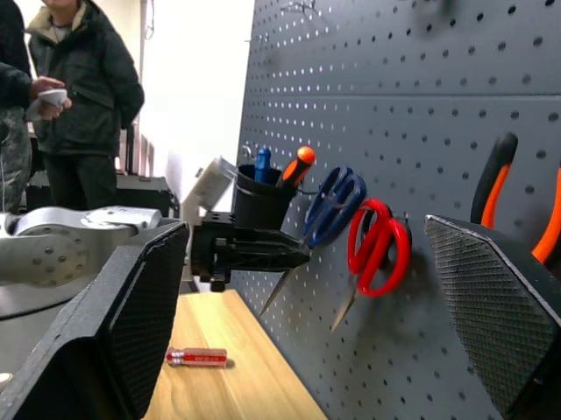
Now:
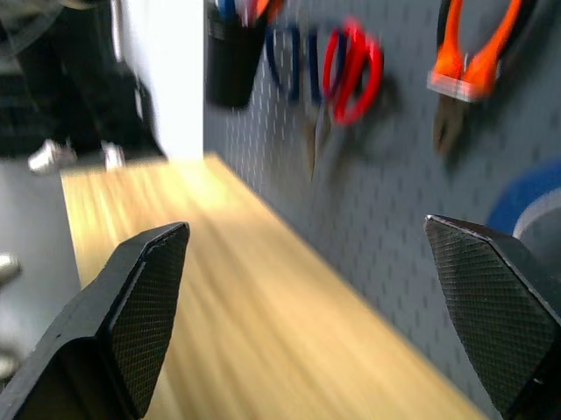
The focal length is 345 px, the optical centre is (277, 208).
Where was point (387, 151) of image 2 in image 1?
[419, 334]
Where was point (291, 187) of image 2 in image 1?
[311, 344]
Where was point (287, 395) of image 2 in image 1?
out of view
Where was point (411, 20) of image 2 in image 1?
[440, 203]
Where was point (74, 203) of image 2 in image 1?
hidden
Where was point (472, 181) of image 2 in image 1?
hidden
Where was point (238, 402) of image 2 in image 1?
out of view
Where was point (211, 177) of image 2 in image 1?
[227, 316]
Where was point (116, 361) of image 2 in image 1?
on the gripper
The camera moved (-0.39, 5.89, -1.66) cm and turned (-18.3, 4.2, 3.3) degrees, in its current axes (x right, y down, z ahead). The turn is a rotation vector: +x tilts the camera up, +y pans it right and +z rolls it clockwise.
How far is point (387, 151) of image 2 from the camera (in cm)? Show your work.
In image 1: (419, 334)
Lens distortion: small
Without the rotation = (419, 334) rotated by (18.3, -4.2, -3.3) degrees = (386, 210)
Parallax in y = 210 − 151 = 59 px
Pixels from centre = 210 − 208 = 2 px
Depth = (focal length × move down − pixels from centre × move ahead) ÷ parallax = (345 × 5.89 − 2 × (-1.66)) ÷ 59 = (2032.05 − (-3.32)) ÷ 59 = 2035.37 ÷ 59 = 34.5 cm
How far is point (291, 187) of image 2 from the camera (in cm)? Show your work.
In image 1: (311, 344)
Lens distortion: small
Without the rotation = (311, 344) rotated by (18.3, -4.2, -3.3) degrees = (288, 226)
Parallax in y = 226 − 187 = 39 px
Pixels from centre = 226 − 208 = 18 px
Depth = (focal length × move down − pixels from centre × move ahead) ÷ parallax = (345 × 5.89 − 18 × (-1.66)) ÷ 39 = (2032.05 − (-29.88)) ÷ 39 = 2061.93 ÷ 39 = 52.9 cm
